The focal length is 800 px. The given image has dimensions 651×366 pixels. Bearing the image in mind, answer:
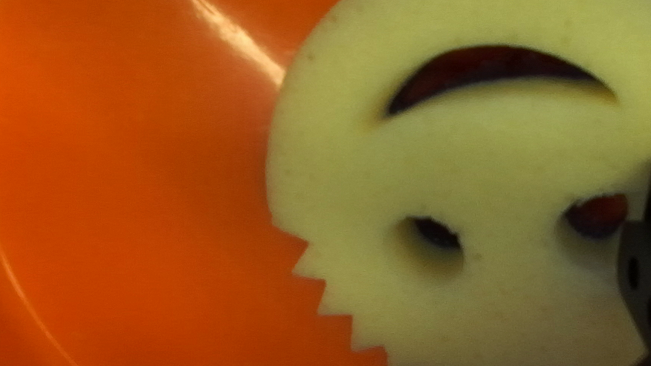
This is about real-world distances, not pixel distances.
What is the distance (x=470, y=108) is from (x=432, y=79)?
12 mm

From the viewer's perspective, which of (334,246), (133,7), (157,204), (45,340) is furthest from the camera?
(45,340)

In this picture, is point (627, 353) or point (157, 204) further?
point (157, 204)

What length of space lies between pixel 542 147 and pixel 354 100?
3.8 cm

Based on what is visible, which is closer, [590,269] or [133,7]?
[590,269]

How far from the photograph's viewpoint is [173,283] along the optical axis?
24.2 centimetres

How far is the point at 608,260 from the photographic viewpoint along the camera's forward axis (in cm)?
16.3

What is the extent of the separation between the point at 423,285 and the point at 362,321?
1.9 centimetres

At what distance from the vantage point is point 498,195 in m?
0.159

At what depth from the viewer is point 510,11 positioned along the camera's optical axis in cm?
14.3

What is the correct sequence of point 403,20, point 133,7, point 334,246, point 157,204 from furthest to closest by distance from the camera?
point 157,204 > point 133,7 > point 334,246 > point 403,20

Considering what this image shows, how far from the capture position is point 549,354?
6.83 inches

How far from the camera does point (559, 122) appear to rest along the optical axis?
5.85 inches

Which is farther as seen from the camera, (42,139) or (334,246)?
(42,139)

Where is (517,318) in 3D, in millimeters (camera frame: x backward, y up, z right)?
(-172, -30, 43)

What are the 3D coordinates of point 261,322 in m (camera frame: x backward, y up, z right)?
(-0.242, -0.043, -0.020)

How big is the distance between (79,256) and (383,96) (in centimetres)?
12.8

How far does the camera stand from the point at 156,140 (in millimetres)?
224

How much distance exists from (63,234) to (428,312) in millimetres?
121

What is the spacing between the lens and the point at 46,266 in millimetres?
247

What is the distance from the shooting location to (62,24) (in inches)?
8.50

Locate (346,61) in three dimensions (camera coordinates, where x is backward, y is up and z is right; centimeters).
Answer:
(-15.5, 2.4, 0.4)

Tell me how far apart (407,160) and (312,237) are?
3.0cm
